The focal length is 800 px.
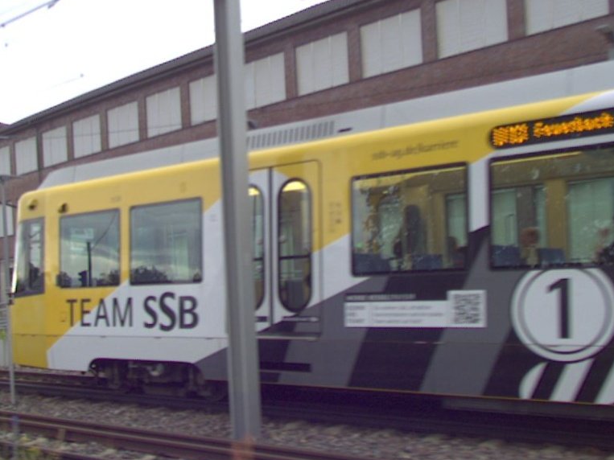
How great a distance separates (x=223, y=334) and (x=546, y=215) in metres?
4.46

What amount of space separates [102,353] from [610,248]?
737cm

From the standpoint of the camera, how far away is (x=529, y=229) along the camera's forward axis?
995cm

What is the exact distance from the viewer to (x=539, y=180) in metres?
10.8

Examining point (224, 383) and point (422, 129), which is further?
point (224, 383)

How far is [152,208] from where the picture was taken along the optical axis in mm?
11601

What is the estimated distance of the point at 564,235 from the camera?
1080 centimetres

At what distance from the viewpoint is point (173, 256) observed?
1263 cm

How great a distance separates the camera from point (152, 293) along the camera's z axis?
11.4 m

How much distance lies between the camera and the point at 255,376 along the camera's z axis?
9682mm

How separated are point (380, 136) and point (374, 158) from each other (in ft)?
0.82

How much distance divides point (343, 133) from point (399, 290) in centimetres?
221

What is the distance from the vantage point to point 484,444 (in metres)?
8.99

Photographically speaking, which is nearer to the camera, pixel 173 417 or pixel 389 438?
pixel 389 438

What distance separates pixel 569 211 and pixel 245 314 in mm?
4386

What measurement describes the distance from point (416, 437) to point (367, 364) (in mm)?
1042

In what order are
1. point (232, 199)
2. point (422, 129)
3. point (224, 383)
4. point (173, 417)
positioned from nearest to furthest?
point (422, 129), point (232, 199), point (224, 383), point (173, 417)

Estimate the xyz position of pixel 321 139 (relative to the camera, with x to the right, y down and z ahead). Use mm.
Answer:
(160, -1111, 10429)

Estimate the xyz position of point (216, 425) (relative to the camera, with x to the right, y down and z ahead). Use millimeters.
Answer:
(-1239, 2578, 10664)

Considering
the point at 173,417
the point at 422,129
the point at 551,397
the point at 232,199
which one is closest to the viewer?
the point at 551,397

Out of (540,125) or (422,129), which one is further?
(422,129)

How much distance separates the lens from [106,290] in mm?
13560

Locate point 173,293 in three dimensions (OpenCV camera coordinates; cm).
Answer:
(-191, 88, 1122)
